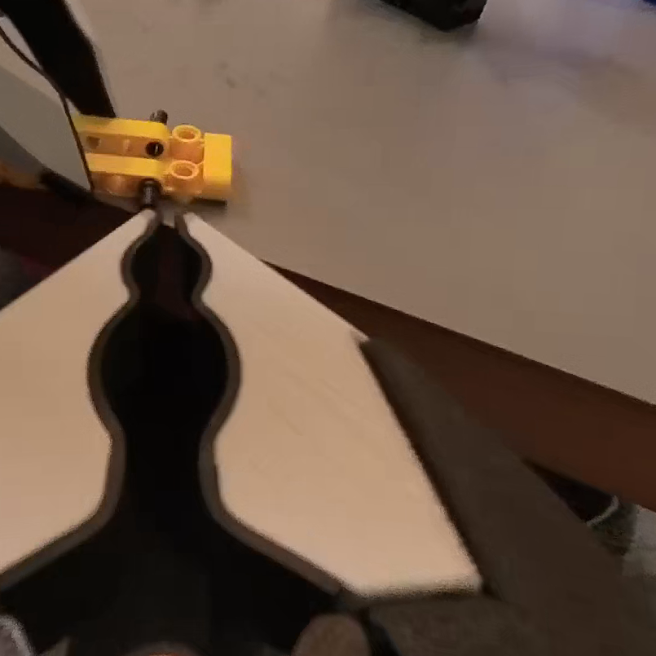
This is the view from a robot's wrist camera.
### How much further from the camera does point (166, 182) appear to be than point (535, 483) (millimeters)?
70

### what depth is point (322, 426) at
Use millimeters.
85

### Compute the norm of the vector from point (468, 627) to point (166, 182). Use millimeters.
119

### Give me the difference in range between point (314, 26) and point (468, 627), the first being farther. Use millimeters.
178

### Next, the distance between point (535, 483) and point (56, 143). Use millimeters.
113

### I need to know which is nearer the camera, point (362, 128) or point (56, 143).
point (56, 143)

